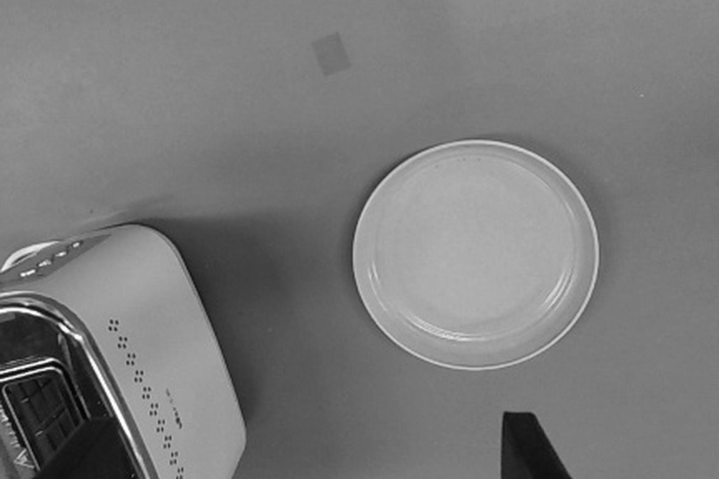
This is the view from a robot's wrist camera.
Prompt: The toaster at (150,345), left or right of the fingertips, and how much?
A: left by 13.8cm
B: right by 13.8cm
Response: A

